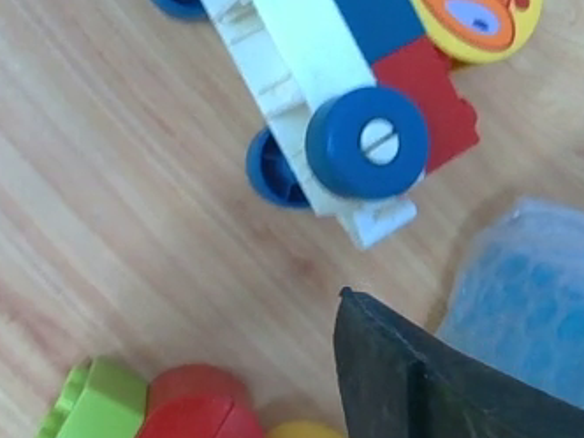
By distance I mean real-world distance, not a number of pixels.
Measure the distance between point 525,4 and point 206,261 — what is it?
11.6 centimetres

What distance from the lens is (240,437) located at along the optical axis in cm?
21.1

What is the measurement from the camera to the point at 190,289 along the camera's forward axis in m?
0.236

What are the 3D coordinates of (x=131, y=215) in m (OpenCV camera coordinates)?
(-0.050, -0.001, 0.231)

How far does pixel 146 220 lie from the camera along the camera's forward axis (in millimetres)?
232

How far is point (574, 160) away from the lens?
251 mm

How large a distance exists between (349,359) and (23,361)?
0.445 ft

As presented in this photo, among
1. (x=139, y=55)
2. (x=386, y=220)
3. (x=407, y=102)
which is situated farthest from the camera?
(x=139, y=55)

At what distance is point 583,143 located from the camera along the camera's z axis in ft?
0.823

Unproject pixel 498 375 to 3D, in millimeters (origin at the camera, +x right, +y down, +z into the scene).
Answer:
(26, 20, 101)

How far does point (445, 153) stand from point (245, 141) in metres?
0.063

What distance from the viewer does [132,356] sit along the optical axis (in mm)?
235

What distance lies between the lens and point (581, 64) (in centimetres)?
24.8

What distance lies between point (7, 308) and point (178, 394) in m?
0.063

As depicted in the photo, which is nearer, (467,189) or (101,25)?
(101,25)

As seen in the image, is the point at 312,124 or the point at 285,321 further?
the point at 285,321

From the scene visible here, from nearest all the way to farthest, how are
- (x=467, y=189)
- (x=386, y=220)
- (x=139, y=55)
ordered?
1. (x=386, y=220)
2. (x=139, y=55)
3. (x=467, y=189)

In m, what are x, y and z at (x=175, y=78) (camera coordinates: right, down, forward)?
(-0.036, -0.043, 0.229)

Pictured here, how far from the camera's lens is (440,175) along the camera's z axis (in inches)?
9.64

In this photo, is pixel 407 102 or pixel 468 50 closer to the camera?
pixel 407 102

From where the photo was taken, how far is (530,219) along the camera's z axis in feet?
0.788

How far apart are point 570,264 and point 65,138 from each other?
14.7 centimetres

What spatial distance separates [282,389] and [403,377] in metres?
0.146
